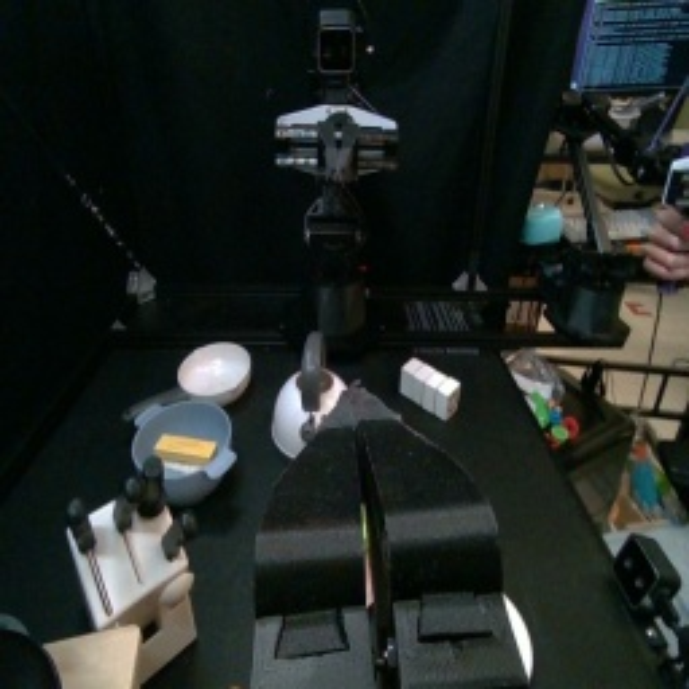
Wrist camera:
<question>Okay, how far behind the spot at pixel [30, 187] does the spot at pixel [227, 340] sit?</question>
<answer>about 6.6 inches</answer>
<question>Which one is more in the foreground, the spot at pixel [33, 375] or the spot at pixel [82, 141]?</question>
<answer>the spot at pixel [33, 375]</answer>
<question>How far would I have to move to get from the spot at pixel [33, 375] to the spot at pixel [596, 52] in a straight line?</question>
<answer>about 52.3 inches</answer>
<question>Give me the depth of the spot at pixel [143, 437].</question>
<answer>about 20.3 inches</answer>
